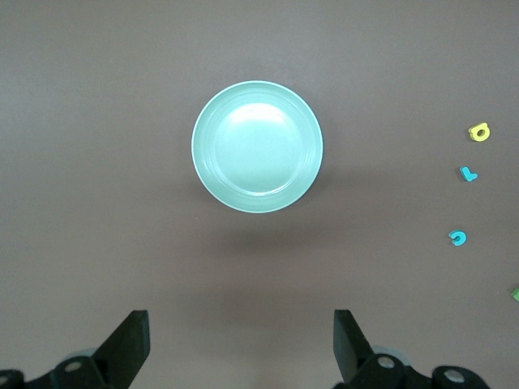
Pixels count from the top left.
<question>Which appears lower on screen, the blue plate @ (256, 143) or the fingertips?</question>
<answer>the fingertips</answer>
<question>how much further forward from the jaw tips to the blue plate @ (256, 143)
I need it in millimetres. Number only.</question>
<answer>336</answer>
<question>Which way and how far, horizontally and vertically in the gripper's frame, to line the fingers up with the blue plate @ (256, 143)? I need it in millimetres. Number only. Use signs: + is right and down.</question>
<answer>1, -117</answer>
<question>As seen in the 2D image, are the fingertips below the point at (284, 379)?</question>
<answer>no</answer>
